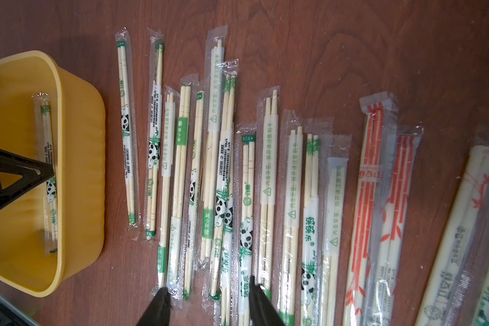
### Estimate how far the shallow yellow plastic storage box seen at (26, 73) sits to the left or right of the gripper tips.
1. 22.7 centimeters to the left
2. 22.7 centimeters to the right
1

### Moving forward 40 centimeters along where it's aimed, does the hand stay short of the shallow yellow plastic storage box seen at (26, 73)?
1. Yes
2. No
2

